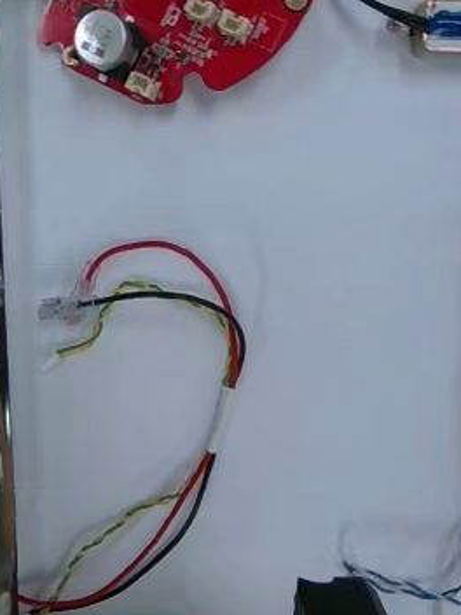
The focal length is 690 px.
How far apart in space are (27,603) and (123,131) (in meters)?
0.18

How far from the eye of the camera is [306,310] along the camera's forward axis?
0.23 metres

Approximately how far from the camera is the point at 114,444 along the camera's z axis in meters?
0.24

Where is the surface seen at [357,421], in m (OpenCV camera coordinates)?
(0.042, 0.038, 0.241)

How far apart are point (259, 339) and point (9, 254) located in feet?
0.29

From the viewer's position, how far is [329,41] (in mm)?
211

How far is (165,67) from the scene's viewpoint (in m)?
0.20

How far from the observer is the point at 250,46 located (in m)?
0.20

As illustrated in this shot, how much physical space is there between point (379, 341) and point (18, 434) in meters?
0.13

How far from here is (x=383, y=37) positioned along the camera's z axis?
0.21 m

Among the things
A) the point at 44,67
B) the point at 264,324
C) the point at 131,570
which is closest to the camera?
the point at 44,67

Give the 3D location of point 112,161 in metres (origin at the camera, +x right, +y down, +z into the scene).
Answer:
(-0.038, -0.047, 0.218)

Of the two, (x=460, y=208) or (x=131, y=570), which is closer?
(x=460, y=208)

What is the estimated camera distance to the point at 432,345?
235mm

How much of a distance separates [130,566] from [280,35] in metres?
0.19

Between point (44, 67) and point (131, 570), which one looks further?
point (131, 570)

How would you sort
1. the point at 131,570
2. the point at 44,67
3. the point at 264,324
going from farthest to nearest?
1. the point at 131,570
2. the point at 264,324
3. the point at 44,67

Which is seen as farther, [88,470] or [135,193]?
[88,470]

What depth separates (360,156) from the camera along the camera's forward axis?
0.22m

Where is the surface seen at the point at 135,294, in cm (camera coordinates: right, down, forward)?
(-3.2, -0.4, 22.8)

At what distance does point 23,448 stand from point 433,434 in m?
0.14

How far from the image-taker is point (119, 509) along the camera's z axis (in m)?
0.25

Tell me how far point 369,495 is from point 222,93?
144 millimetres
